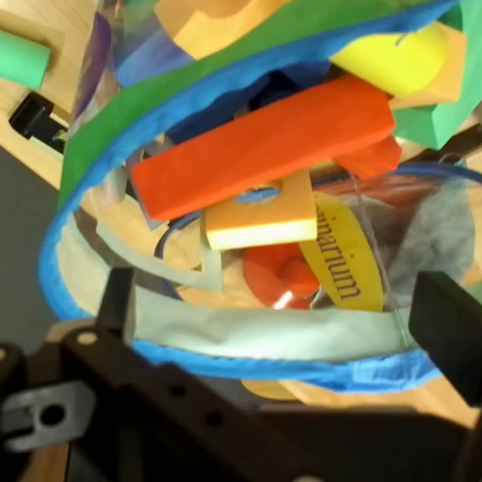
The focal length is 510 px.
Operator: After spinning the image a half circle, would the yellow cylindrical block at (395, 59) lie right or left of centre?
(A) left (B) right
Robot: (A) left
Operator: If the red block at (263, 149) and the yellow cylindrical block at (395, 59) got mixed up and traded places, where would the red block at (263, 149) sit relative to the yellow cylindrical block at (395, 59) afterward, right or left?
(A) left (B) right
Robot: (B) right
